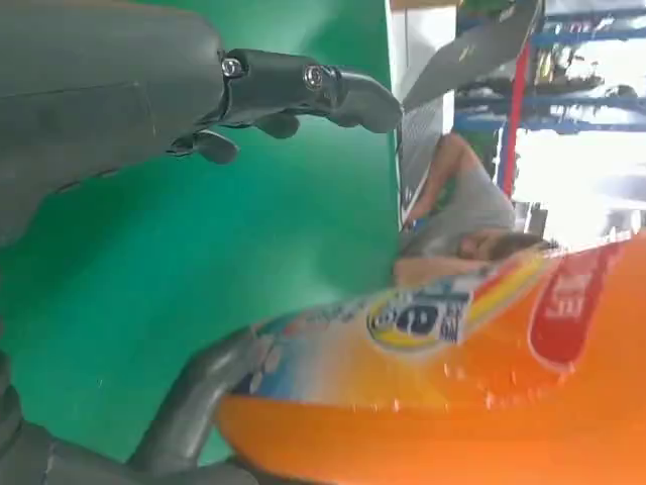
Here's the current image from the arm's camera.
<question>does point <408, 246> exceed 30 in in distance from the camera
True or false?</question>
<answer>True</answer>
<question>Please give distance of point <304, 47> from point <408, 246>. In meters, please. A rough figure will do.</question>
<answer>Point <304, 47> and point <408, 246> sit about 0.56 m from each other.</answer>
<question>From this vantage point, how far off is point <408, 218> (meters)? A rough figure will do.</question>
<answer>From where the picture was taken, point <408, 218> is about 1.01 m away.</answer>
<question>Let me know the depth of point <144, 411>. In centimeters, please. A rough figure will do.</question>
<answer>Along the camera's viewing axis, point <144, 411> is 39 cm out.</answer>
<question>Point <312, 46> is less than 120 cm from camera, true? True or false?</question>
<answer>True</answer>
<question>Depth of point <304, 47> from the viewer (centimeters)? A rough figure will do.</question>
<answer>Measured from the camera, point <304, 47> is 52 cm away.</answer>
